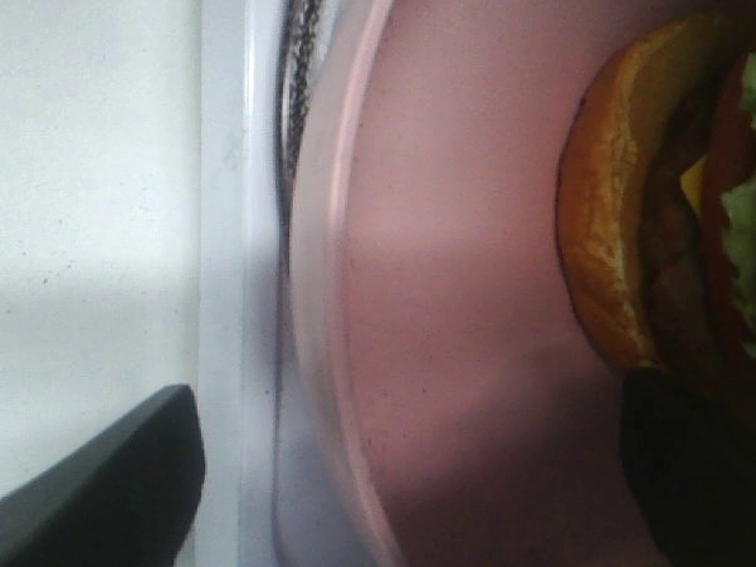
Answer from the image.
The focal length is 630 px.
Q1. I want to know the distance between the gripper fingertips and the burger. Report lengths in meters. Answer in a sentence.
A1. The burger is located 0.078 metres from the end effector's fingertips.

